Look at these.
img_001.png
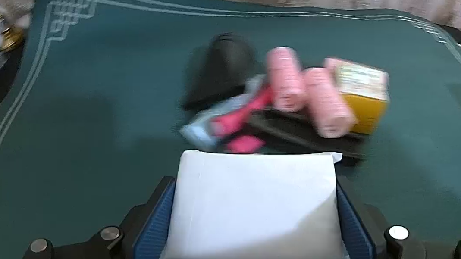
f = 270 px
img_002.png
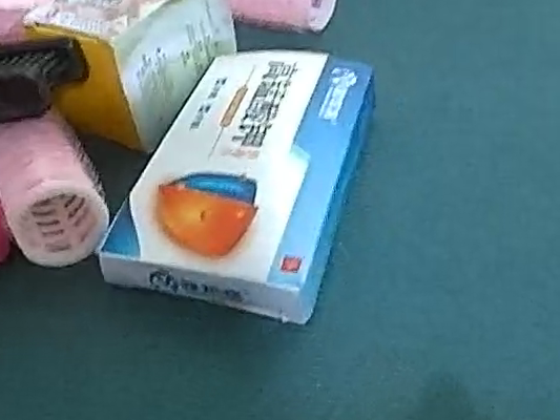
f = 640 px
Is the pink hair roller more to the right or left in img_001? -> Right
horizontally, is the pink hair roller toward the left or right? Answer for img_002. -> Left
